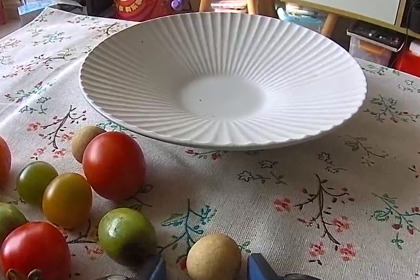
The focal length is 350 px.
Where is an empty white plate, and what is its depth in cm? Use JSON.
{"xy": [138, 84], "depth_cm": 25.0}
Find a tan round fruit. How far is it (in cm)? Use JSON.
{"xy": [213, 262], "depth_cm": 14.8}
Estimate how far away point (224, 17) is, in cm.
31.0
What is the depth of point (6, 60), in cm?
34.5
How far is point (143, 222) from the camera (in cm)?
16.0
